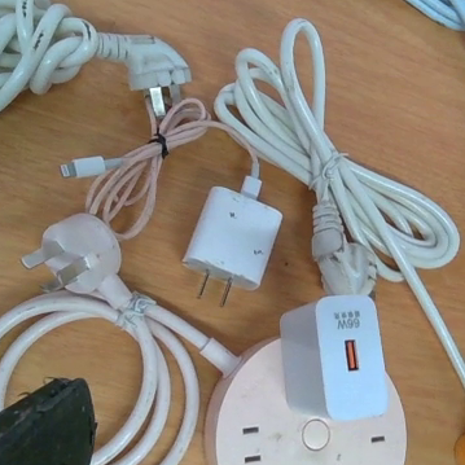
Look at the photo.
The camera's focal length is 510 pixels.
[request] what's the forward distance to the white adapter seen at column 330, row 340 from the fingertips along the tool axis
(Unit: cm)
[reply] I'd say 9.7 cm.
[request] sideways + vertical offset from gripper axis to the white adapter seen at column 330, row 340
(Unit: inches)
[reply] The in-plane displacement from the gripper axis to the white adapter seen at column 330, row 340 amounts to 0.8 in to the right and 2.4 in down.
